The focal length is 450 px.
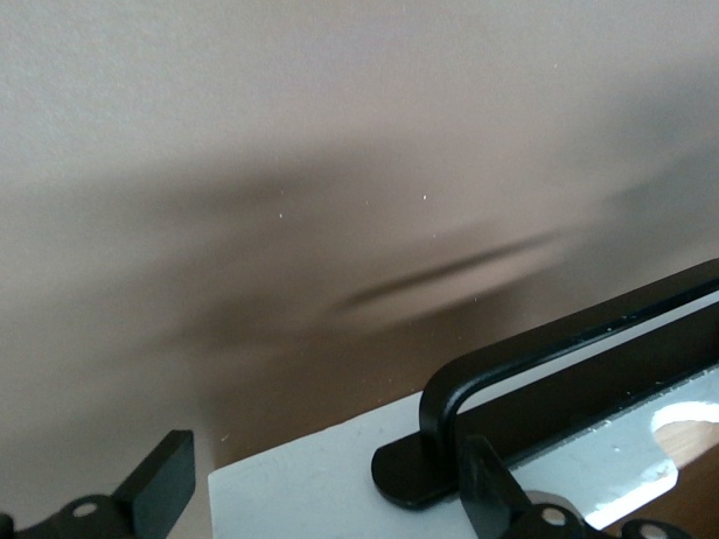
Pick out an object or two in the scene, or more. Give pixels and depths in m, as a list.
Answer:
- handle (563, 349): 0.167 m

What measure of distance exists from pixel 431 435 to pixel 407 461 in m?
0.015

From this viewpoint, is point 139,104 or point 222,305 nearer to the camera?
point 139,104

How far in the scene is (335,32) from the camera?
9.61 inches

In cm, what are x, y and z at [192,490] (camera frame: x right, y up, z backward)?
(-5.6, -7.4, -14.9)

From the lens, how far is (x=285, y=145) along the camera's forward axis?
253mm

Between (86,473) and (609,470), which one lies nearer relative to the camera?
(609,470)

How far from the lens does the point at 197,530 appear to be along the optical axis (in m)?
0.306

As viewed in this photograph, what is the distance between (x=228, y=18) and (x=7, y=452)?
261 millimetres

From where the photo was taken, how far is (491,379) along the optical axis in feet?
0.528

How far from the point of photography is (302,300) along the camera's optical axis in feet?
0.940

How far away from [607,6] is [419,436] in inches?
12.32

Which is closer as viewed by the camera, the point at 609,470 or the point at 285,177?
the point at 609,470

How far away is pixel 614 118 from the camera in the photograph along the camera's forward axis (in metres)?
0.338

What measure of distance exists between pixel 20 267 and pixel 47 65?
97 mm

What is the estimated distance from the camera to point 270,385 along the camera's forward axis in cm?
29.7

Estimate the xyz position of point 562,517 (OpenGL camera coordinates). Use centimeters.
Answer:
(4.6, -5.6, -10.1)

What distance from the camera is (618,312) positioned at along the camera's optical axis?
176mm
